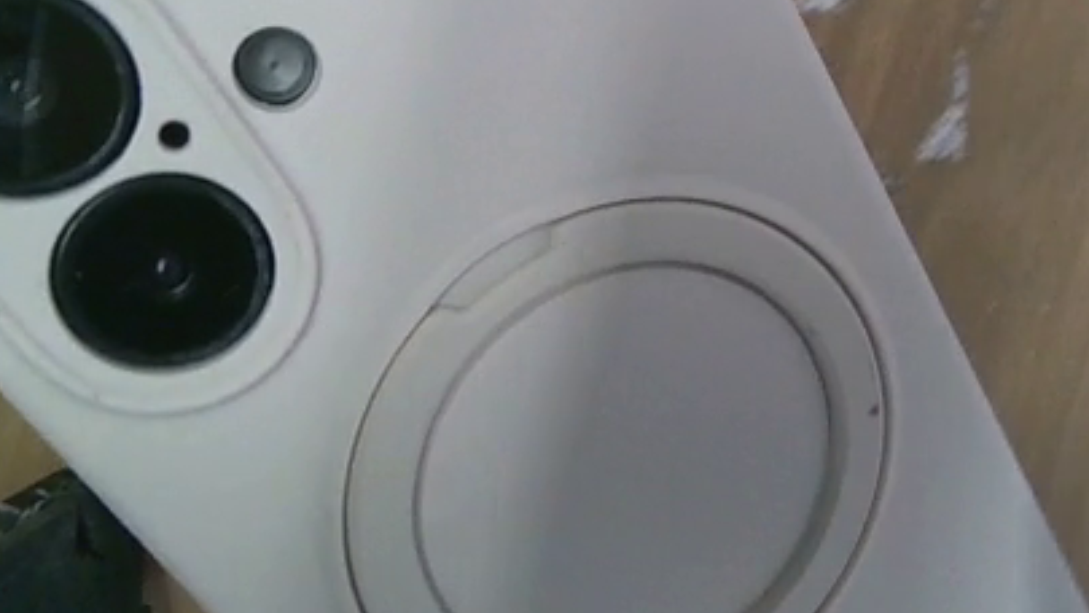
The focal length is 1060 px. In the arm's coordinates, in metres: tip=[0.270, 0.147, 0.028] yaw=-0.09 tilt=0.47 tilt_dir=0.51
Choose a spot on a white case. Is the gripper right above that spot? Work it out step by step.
White case: pixel (600, 479)
Spot straight below the gripper: (615, 496)
Gap right in the picture: about -0.001 m
Gap up in the picture: about 0.002 m
Picture right, in the arm's axes = (cos(yaw), sin(yaw)) = (cos(-0.09), sin(-0.09)) = (0.996, -0.090)
Picture up, in the arm's axes = (-sin(yaw), cos(yaw)) = (0.090, 0.996)
Move = gap right * picture right + gap up * picture up = -0.001 * (0.996, -0.090) + 0.002 * (0.090, 0.996) = (-0.001, 0.002) m
Goal = tip + move = (0.270, 0.147) + (-0.001, 0.002) = (0.269, 0.149) m
Distance to move = sqrt((-0.001)^2 + 0.002^2) = 0.002 m
Lined up (within 0.02 m)? 0.002 < 0.02, so yes
